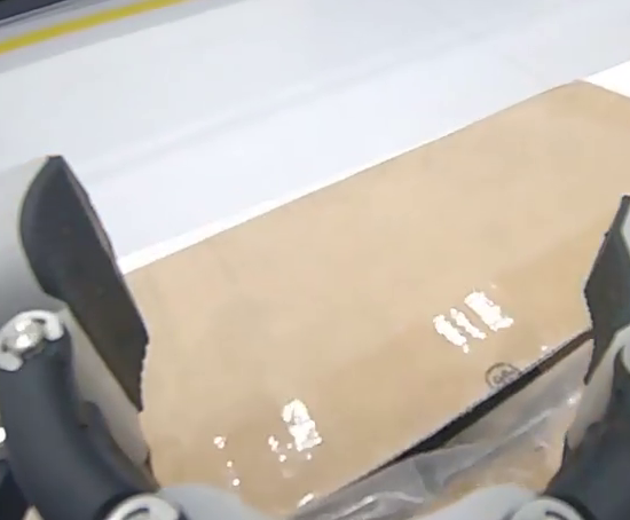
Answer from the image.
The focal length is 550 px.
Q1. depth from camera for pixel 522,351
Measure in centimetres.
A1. 16

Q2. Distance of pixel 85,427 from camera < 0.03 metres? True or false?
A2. false

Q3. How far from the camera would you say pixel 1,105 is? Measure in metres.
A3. 1.67

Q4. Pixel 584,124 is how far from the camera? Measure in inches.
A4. 9

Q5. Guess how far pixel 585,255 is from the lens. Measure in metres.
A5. 0.18

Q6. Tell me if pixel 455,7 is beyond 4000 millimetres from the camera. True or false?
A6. false

